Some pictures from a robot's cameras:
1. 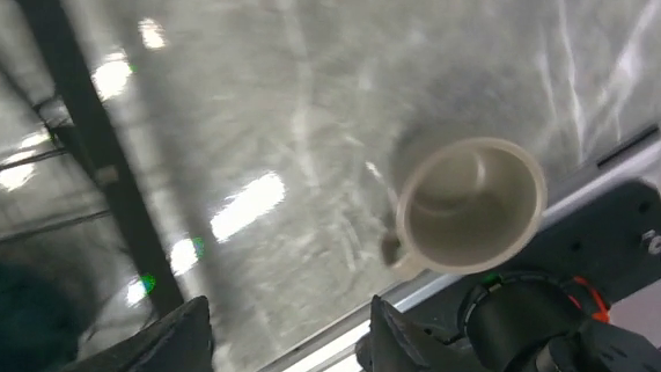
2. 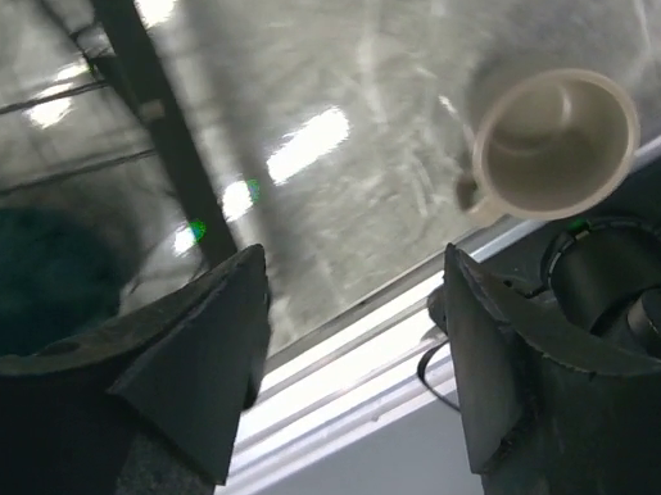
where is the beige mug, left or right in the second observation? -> right
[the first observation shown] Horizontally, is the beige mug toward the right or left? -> right
